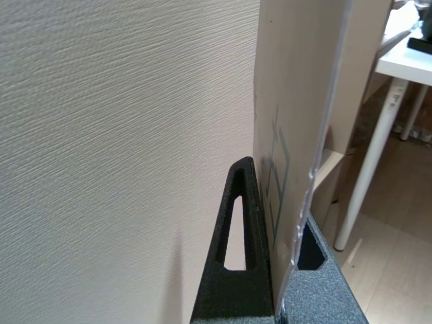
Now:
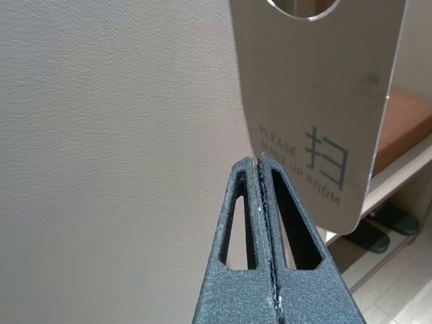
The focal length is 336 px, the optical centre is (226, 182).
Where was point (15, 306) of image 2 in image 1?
out of view
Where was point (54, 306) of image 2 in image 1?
out of view
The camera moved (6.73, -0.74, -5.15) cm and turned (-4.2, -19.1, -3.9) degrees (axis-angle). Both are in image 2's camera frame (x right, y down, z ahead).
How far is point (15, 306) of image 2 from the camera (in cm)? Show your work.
In image 1: out of view, so can't triangulate
Depth by eye ~ 19.7 cm
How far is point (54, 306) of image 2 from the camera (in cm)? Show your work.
In image 1: out of view, so can't triangulate
Depth by eye ~ 21.5 cm
